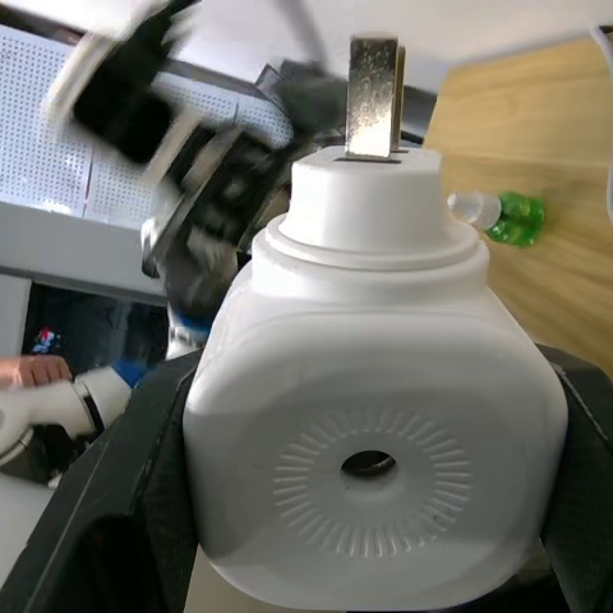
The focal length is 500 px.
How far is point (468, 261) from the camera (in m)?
0.07
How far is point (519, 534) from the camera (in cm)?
7.6
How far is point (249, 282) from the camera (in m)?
0.08
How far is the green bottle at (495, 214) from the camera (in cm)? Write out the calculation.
Real size ≈ 3.8 cm
Edge pixels: (491, 238), (499, 194)
Size in the image = √((499 - 491)² + (238 - 194)²) = 45 px
Distance = focal length · real size / size in the image = 500 · 3.8 / 45 = 42.2 cm
